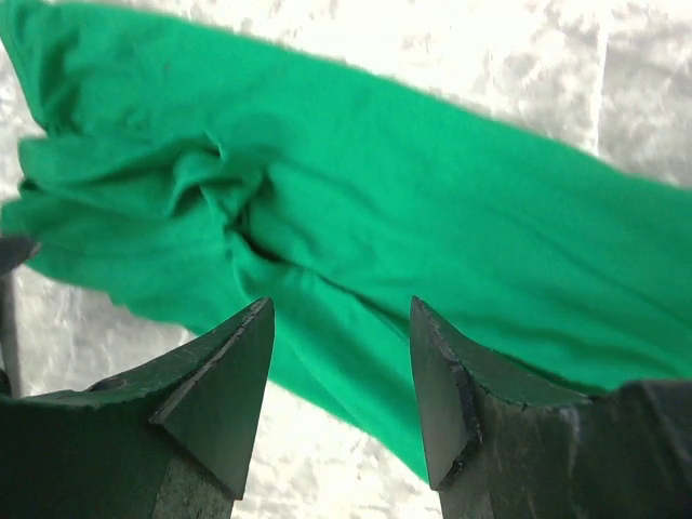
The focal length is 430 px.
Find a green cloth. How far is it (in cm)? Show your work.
Location: (214, 170)
Opposite edges: (275, 381), (386, 81)
Size in pixels = √((386 − 275)² + (381 − 81)²) = 320 px
Actual size ≈ 19.1 cm
Distance = focal length × actual size / size in pixels = 430 × 19.1 / 320 = 25.7 cm
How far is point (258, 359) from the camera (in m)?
0.128
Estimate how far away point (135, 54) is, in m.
0.279
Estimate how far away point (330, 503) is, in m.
0.277
